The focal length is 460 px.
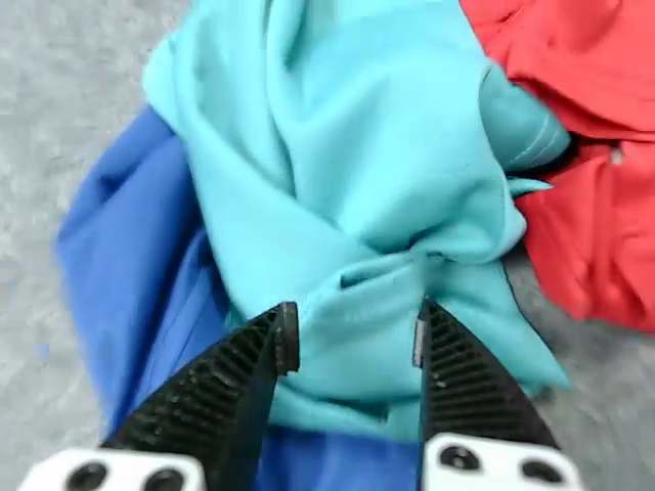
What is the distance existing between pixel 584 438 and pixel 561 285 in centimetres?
5.6

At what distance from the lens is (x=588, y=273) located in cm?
16.2

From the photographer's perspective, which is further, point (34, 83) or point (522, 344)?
point (34, 83)

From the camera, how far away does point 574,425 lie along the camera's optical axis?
0.169 meters

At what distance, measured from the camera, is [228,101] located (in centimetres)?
16.9

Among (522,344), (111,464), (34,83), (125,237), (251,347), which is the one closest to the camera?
(111,464)

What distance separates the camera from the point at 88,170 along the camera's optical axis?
0.216m

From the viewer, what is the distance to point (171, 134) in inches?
7.92

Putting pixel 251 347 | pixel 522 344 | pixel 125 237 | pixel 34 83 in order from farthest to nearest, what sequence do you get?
pixel 34 83 → pixel 125 237 → pixel 522 344 → pixel 251 347

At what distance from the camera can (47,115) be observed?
22.4cm

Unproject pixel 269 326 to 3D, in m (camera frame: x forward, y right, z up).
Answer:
(0.114, -0.011, -0.021)

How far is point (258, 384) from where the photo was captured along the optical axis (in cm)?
9.9

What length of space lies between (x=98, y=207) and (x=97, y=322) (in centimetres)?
5.0

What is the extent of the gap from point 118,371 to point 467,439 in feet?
0.502

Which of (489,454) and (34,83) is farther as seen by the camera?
(34,83)

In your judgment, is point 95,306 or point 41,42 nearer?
point 95,306

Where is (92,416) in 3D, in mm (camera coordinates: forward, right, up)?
(196, -93, -74)

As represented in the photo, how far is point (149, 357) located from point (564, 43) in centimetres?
19.7

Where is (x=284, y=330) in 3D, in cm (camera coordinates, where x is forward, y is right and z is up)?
(11.4, -0.8, -2.2)

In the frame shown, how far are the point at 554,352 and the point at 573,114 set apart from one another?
0.286 feet

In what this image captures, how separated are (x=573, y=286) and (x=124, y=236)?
0.564ft

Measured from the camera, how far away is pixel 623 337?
0.172 m

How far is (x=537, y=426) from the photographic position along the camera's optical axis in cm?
8.4
